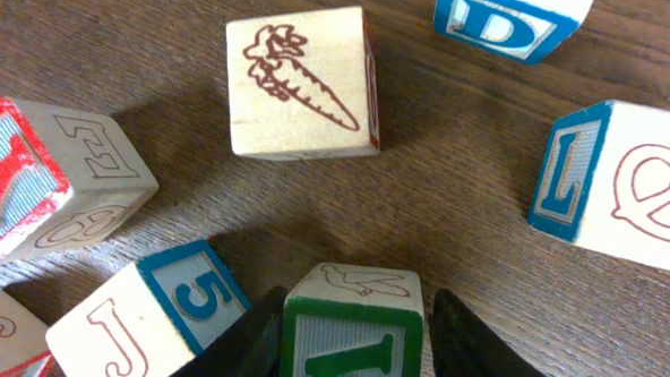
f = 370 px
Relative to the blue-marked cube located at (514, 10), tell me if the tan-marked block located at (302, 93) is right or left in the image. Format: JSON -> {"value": "left"}
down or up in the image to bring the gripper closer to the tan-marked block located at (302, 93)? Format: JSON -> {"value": "up"}
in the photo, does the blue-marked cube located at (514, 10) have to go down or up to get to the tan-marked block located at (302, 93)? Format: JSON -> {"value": "down"}
